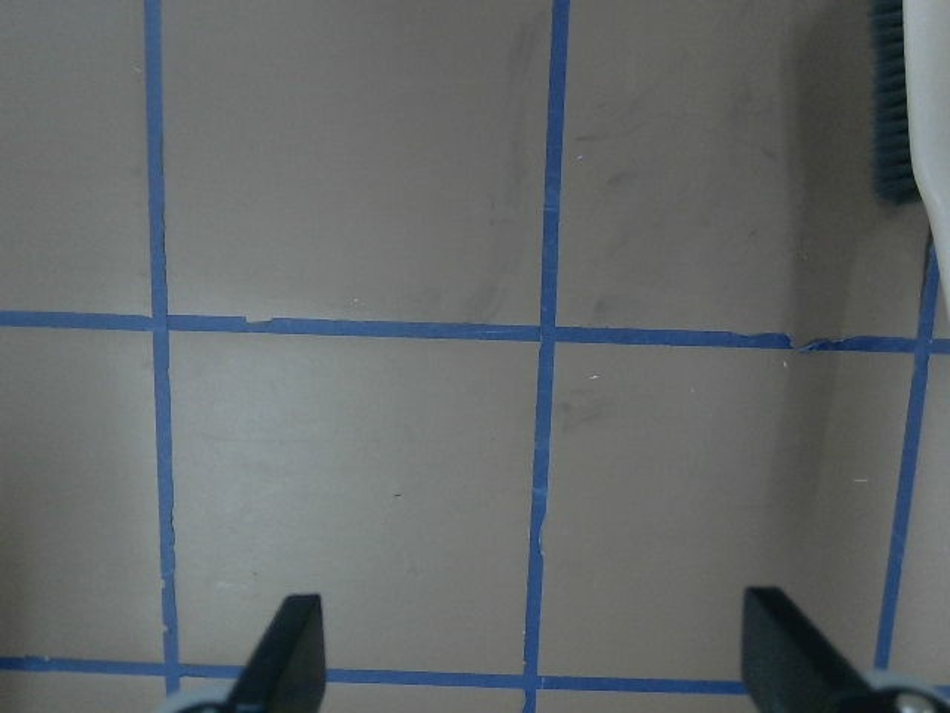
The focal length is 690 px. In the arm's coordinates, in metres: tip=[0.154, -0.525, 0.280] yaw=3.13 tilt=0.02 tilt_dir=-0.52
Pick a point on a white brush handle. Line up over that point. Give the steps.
White brush handle: at (918, 36)
Where the gripper would land: (504, 409)
Offset right in the image ≈ 0.220 m
Offset up in the image ≈ 0.205 m
Image right, in the arm's axes = (cos(yaw), sin(yaw)) = (cos(3.13), sin(3.13)) = (-1.000, 0.012)
Image up, in the arm's axes = (-sin(yaw), cos(yaw)) = (-0.012, -1.000)
Move = offset right × image right + offset up × image up = 0.220 × (-1.000, 0.012) + 0.205 × (-0.012, -1.000) = (-0.222, -0.202) m
Goal = tip + move = (0.154, -0.525) + (-0.222, -0.202) = (-0.068, -0.727) m
Length of the move = √((-0.222)² + (-0.202)²) = 0.300 m
Lined up already (within 0.02 m)? 0.300 ≥ 0.02, so no
